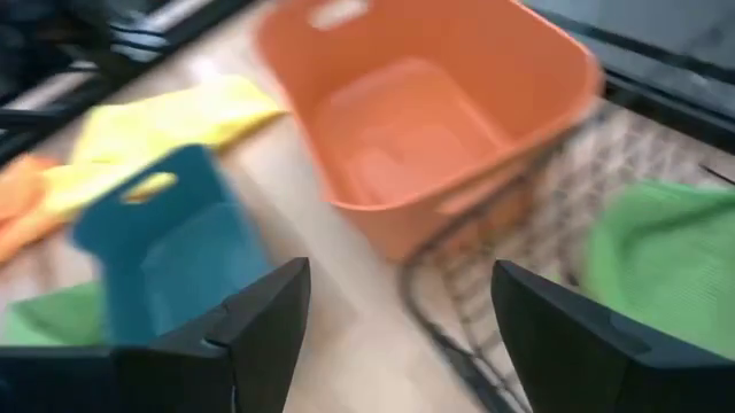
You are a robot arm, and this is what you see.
### What's the left-right separation from the fingertips to the green towel seen at (659, 275) in centimeters? Leave out the unit. Positive means left.
-16.6

### How far to go forward till I'm level with the green towel seen at (659, 275) in centimeters? Leave out the unit.
10.2

### Up or down relative to the camera picture to get the arm pointing at the green towel seen at (659, 275)?
down

